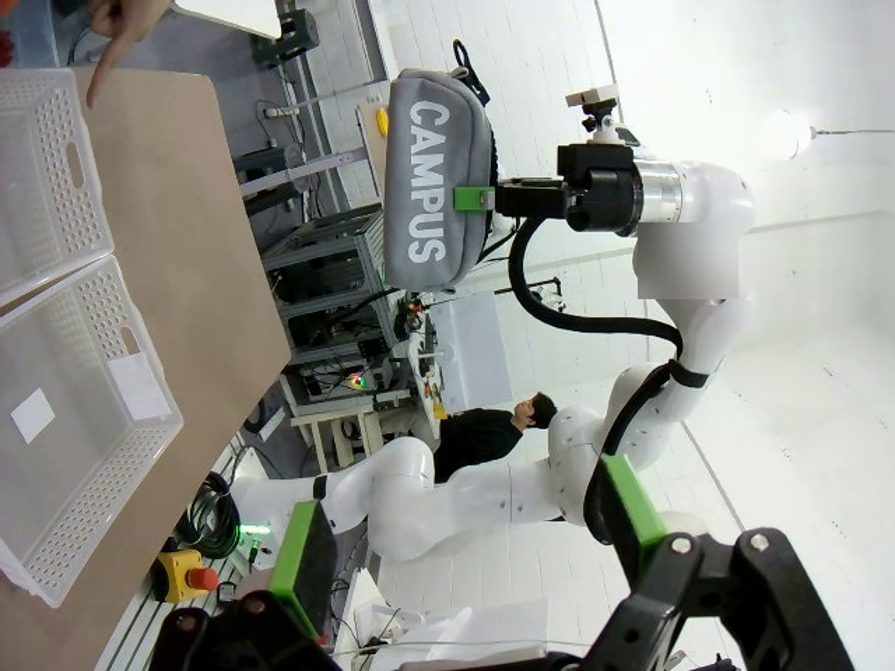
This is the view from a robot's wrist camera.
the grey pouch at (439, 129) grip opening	10.4 centimeters
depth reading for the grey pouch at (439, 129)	46.3 centimeters
